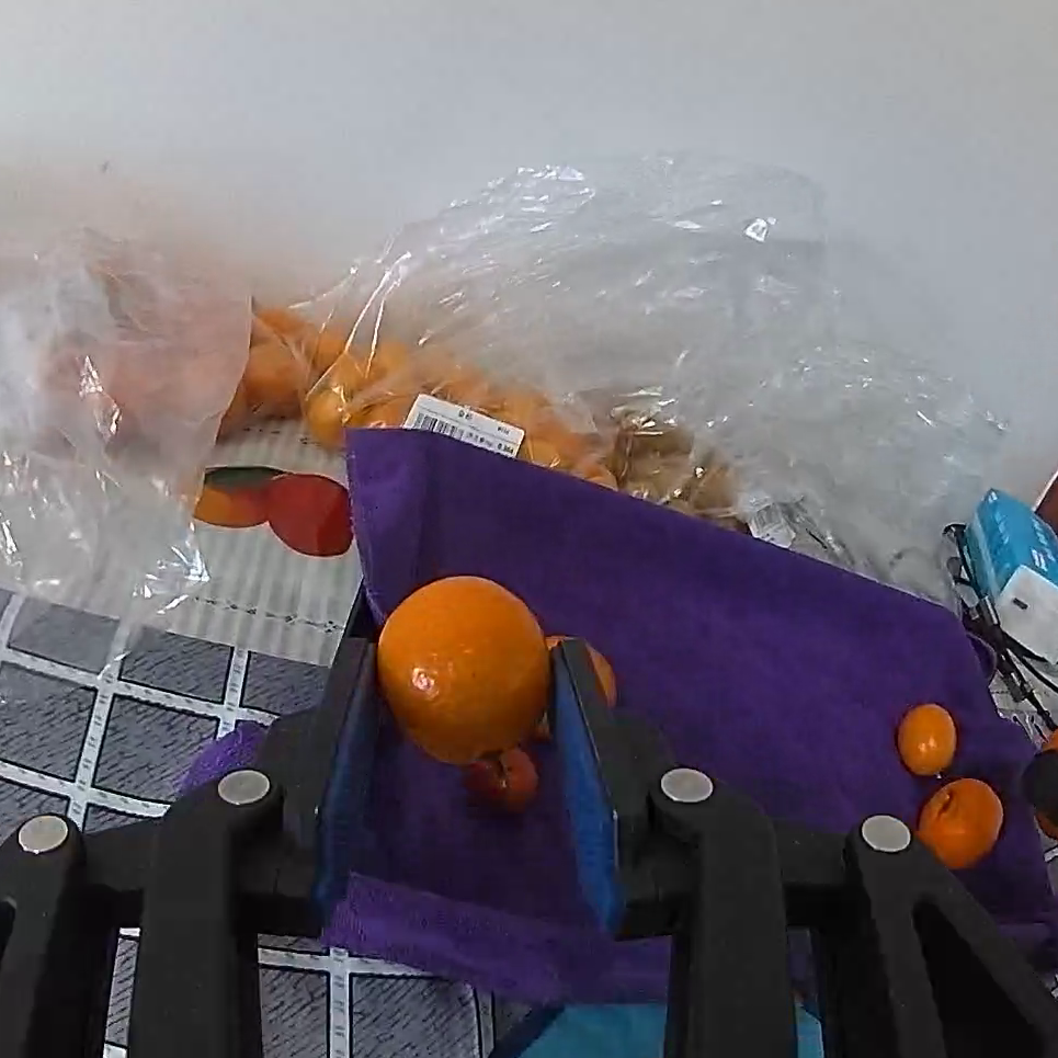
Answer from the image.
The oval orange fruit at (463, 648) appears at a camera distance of 4.2 inches.
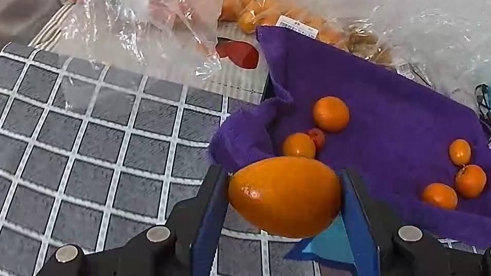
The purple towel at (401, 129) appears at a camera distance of 15.3 inches.
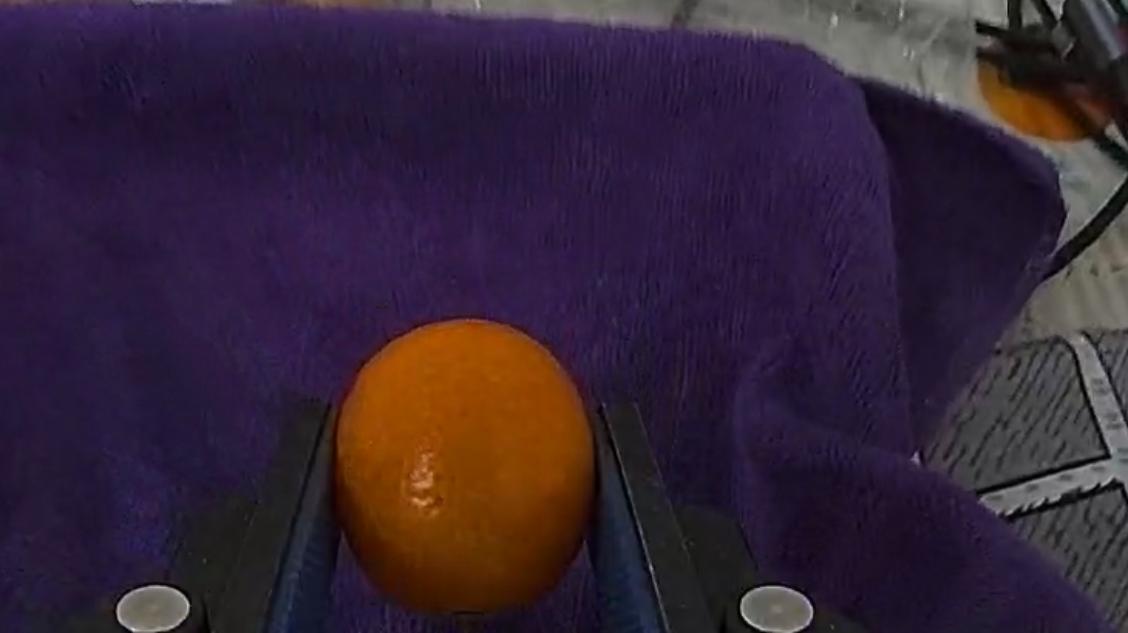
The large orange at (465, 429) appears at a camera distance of 4.0 inches.
